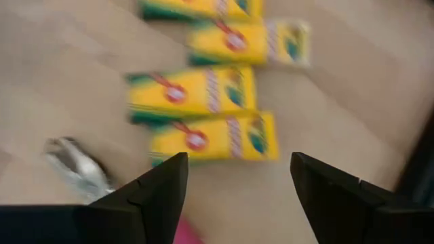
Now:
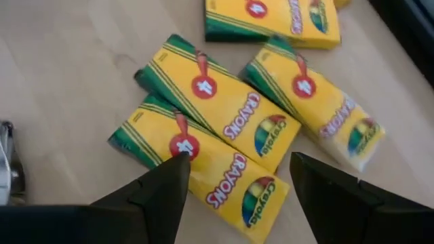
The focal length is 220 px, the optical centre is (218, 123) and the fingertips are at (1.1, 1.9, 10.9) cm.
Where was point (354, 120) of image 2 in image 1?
[283, 37]
